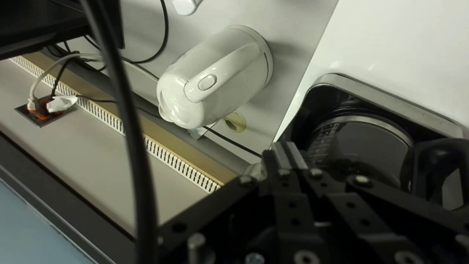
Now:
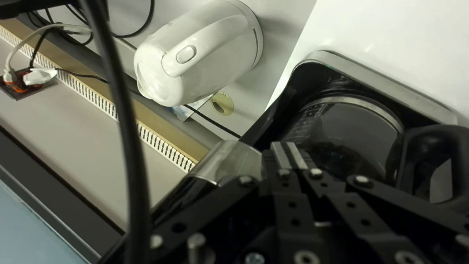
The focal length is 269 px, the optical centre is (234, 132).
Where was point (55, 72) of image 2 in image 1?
[76, 99]
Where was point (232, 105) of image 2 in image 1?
[244, 122]
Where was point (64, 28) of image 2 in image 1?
[81, 57]
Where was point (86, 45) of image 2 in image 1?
[102, 71]
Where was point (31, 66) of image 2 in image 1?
[53, 94]
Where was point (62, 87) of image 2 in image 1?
[81, 112]
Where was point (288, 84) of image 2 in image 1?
[302, 105]
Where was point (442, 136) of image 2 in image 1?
[449, 148]
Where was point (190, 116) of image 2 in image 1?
[204, 134]
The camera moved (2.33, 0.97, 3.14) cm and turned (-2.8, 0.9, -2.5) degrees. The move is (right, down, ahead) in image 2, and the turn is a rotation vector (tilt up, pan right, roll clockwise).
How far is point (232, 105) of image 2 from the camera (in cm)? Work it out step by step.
Same point in image 1: (244, 122)
Lens distortion: small
Without the rotation = (244, 122) rotated by (2.8, -0.9, 2.5) degrees = (241, 109)
Shift in x = 241 − 232 = 9 px, too small to triangulate
Estimated depth ≈ 68.7 cm
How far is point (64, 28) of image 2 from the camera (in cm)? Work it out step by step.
Same point in image 1: (81, 57)
Lens distortion: small
Without the rotation = (81, 57) rotated by (2.8, -0.9, 2.5) degrees = (77, 35)
Shift in x = 77 − 64 = 13 px
Pixels from centre = 77 − 234 = -157 px
Depth = (focal length × move right − pixels from centre × move ahead) ÷ shift = (269 × 2.33 − (-157) × 3.14) ÷ 13 = (626.77 − (-492.98)) ÷ 13 = 1119.75 ÷ 13 = 86.1 cm
